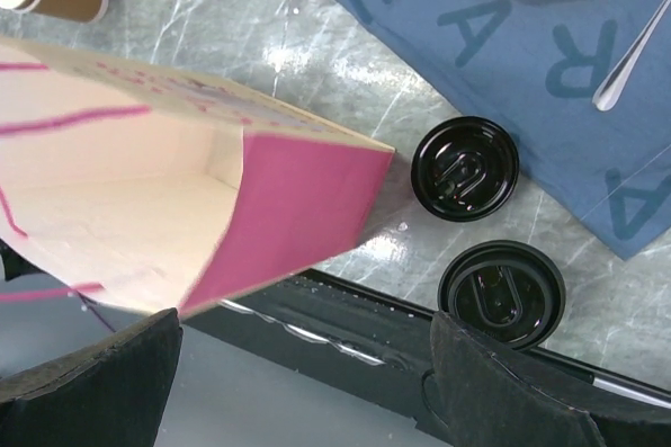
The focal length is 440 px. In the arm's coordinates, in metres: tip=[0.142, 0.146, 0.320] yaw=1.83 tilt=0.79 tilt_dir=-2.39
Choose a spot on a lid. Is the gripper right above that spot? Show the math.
Lid: at (464, 171)
Spot straight below the gripper: (455, 228)
Error right in the image ≈ 0.008 m
Error up in the image ≈ 0.054 m
Image right, in the arm's axes = (cos(yaw), sin(yaw)) = (cos(1.83), sin(1.83)) = (-0.256, 0.967)
Image up, in the arm's axes = (-sin(yaw), cos(yaw)) = (-0.967, -0.256)
Move = error right × image right + error up × image up = 0.008 × (-0.256, 0.967) + 0.054 × (-0.967, -0.256) = (-0.054, -0.006) m
Goal = tip + move = (0.142, 0.146) + (-0.054, -0.006) = (0.088, 0.140) m
Distance to move = √((-0.054)² + (-0.006)²) = 0.054 m
Lined up (within 0.02 m)? 0.054 ≥ 0.02, so no
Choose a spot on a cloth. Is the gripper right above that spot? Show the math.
Cloth: at (521, 64)
Spot straight below the gripper: (455, 228)
Error right in the image ≈ 0.048 m
Error up in the image ≈ 0.143 m
Image right, in the arm's axes = (cos(yaw), sin(yaw)) = (cos(1.83), sin(1.83)) = (-0.256, 0.967)
Image up, in the arm's axes = (-sin(yaw), cos(yaw)) = (-0.967, -0.256)
Move = error right × image right + error up × image up = 0.048 × (-0.256, 0.967) + 0.143 × (-0.967, -0.256) = (-0.151, 0.010) m
Goal = tip + move = (0.142, 0.146) + (-0.151, 0.010) = (-0.009, 0.156) m
Distance to move = √((-0.151)² + 0.010²) = 0.151 m
Lined up (within 0.02 m)? 0.151 ≥ 0.02, so no
